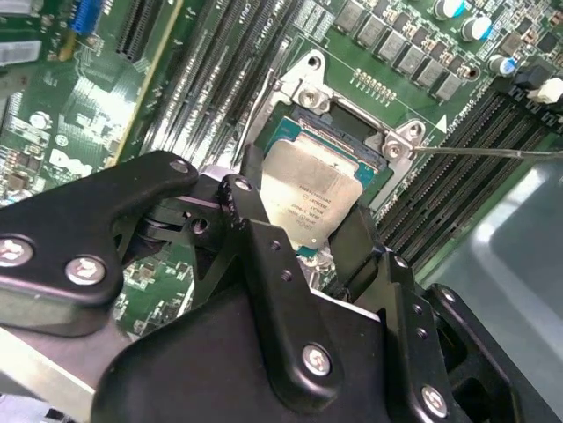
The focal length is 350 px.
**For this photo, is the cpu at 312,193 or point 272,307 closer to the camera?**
Point 272,307.

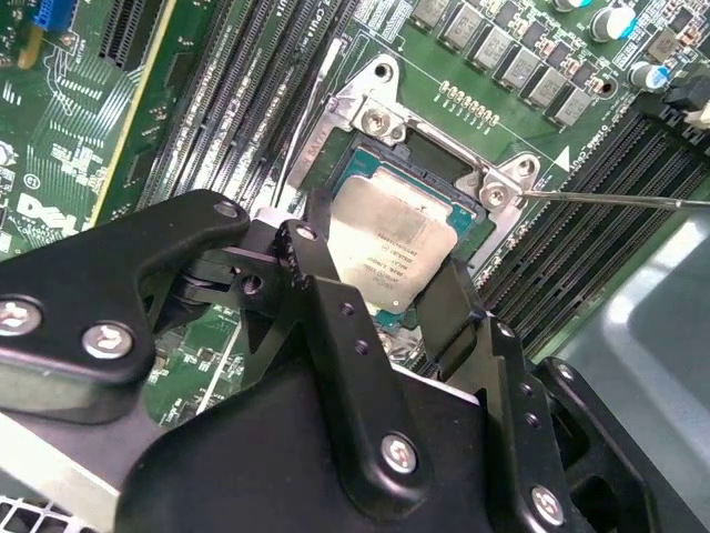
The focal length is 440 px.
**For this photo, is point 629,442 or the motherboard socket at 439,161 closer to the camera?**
Point 629,442.

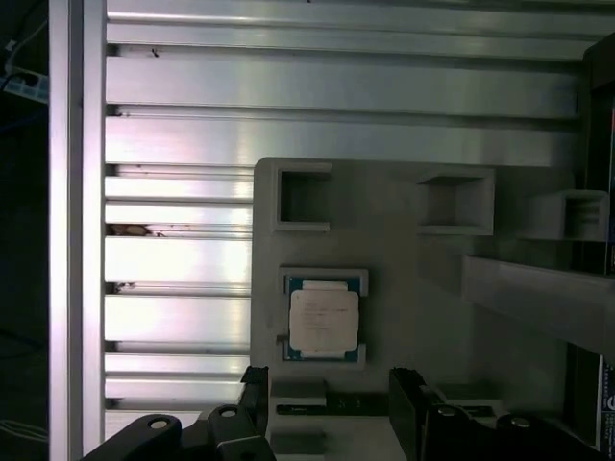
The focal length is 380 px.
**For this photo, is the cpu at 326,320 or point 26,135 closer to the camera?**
The cpu at 326,320.

